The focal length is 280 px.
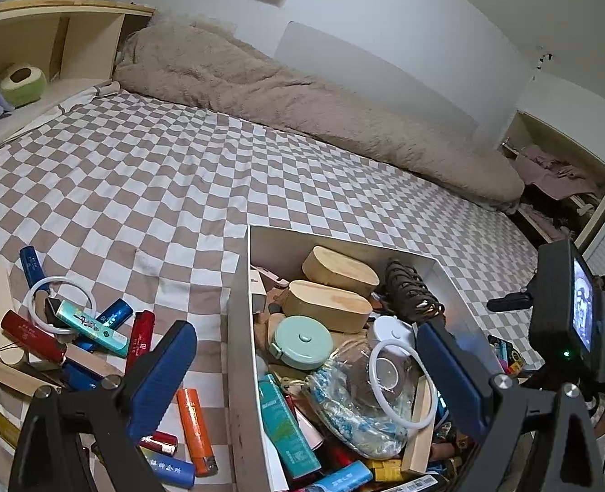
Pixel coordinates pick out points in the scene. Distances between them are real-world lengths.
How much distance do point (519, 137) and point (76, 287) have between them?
6.843 feet

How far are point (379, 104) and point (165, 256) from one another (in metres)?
1.043

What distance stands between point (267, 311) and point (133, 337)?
14.1cm

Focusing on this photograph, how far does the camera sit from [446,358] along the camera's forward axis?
0.084 meters

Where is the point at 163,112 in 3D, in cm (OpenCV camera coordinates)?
(-40.1, -38.6, 66.9)

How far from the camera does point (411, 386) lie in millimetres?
213

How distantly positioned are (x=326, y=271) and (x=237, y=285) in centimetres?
8.8

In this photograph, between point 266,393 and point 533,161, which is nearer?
point 266,393

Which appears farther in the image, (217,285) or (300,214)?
(300,214)

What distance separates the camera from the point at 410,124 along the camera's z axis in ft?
3.285

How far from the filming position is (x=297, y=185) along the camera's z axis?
2.034 feet

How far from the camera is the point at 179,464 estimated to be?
154mm

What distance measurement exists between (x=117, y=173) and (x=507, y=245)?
1.280 meters

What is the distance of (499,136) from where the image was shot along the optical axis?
1.324 meters

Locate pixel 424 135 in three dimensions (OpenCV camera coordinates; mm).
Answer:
(497, -451, 999)

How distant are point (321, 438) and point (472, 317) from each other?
22.7cm

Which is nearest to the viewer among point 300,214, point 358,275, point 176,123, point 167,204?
point 358,275

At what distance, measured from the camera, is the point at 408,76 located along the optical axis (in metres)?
1.093

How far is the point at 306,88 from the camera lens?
3.014ft

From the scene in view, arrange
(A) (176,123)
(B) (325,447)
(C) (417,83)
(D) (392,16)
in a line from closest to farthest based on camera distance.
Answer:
(B) (325,447)
(A) (176,123)
(D) (392,16)
(C) (417,83)

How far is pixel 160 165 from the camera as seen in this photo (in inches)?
18.91

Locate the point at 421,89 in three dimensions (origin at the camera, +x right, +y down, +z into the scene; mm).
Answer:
(591, -778, 1136)

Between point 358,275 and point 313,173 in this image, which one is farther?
point 313,173
